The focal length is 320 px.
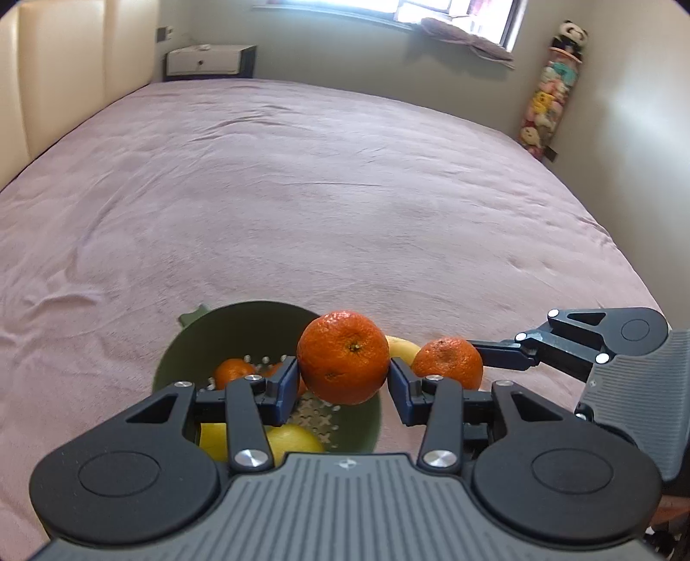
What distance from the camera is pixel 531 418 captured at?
0.246 feet

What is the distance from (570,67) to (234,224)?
251.9 centimetres

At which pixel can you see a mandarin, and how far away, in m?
[343,356], 0.136 m

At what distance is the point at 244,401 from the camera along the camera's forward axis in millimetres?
89

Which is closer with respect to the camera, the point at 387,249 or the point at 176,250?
the point at 176,250

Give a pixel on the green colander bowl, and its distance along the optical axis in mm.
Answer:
(224, 332), 305 mm

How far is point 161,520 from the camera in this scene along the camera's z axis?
1.51 inches

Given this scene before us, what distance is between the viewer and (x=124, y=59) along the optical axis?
0.833 metres

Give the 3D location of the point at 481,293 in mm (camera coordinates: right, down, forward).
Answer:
(222, 8, 502)

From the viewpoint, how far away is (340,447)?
11.28 inches

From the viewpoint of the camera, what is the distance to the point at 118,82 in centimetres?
86.8

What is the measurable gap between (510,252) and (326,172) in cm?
43.6

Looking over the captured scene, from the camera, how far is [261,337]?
328 mm

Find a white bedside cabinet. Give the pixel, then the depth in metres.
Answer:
(207, 63), 1.364 metres

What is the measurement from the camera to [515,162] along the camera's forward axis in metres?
1.100

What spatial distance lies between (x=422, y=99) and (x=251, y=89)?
53.83 inches

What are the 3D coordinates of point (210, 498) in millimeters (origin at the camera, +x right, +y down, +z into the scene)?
(-26, 40, 47)

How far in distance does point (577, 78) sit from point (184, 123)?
254.7 cm

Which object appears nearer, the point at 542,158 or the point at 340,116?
the point at 340,116

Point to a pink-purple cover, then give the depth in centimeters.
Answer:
(345, 194), 63.3 centimeters

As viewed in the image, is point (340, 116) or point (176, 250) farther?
point (340, 116)
